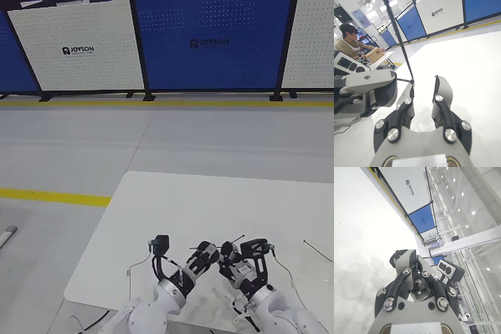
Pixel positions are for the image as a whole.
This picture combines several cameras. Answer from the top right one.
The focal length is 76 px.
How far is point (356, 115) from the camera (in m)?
0.10
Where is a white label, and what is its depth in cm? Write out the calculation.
Position in the image: (421, 165)
Edge pixels: (391, 164), (447, 164)
Span in pixels = 447 - 391 = 56 px
Actual span ~ 3.3 cm
Distance = focal length * actual span / span in pixels = 76 * 3.3 / 56 = 4.5 cm
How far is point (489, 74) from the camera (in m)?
0.21
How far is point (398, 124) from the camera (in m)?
0.06
